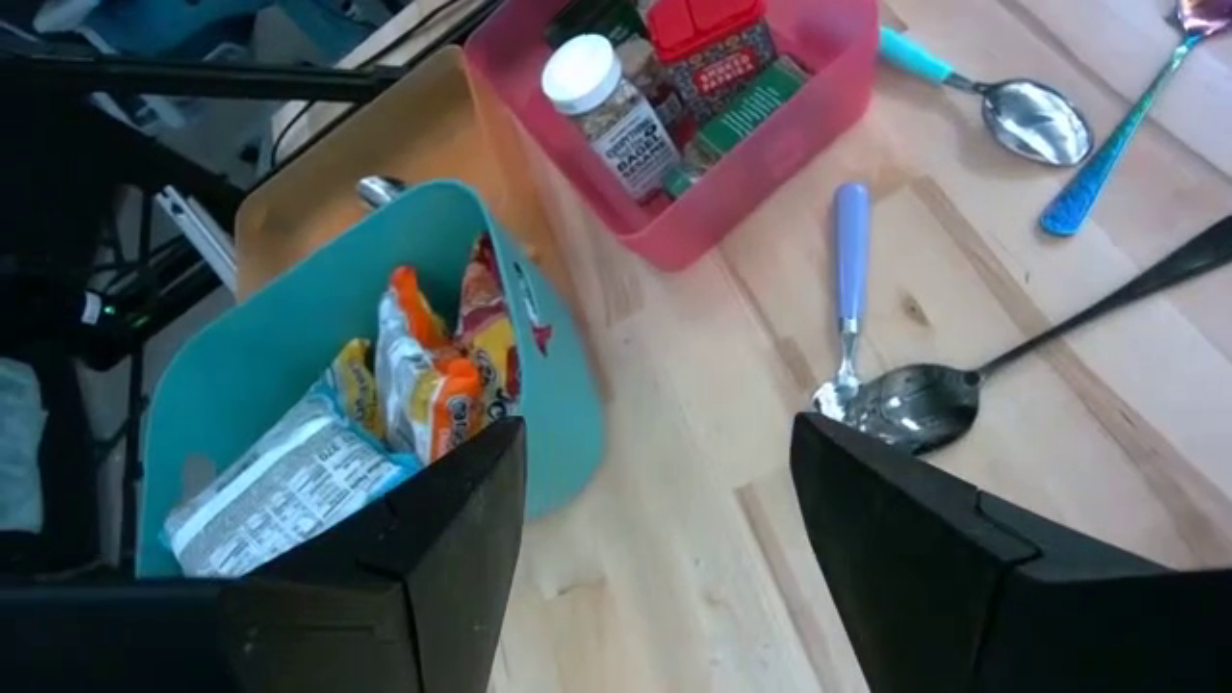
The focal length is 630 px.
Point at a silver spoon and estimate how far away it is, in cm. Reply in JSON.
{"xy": [1036, 124], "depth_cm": 32.7}
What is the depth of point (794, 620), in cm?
30.9
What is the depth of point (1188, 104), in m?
0.305
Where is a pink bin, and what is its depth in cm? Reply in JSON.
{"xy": [668, 231], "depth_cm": 36.6}
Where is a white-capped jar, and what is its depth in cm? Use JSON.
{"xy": [591, 95], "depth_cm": 33.9}
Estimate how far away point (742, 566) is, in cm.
32.9
